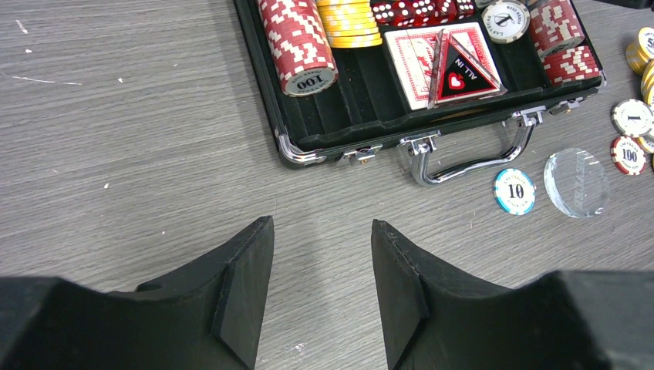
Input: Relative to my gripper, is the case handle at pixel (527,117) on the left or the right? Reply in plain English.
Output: The lateral correction needed for the case handle at pixel (527,117) is to the right.
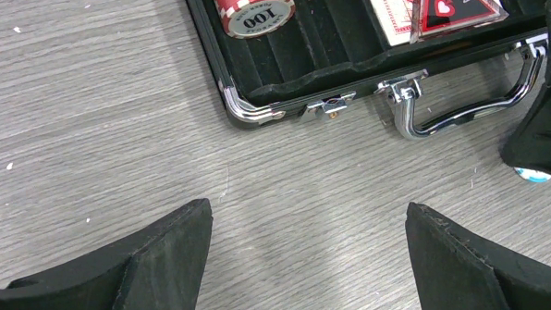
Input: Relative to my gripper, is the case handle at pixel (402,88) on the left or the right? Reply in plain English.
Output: The lateral correction needed for the case handle at pixel (402,88) is to the right.
